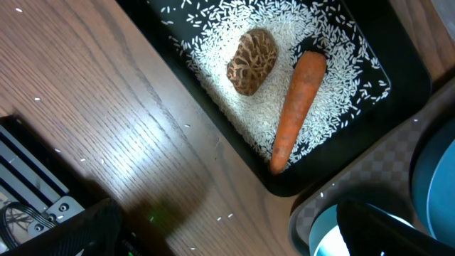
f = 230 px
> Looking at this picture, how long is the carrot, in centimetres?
close to 13.0 centimetres
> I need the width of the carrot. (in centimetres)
Approximately 2.4 centimetres.
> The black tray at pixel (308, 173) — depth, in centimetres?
I'd say 25.0 centimetres.
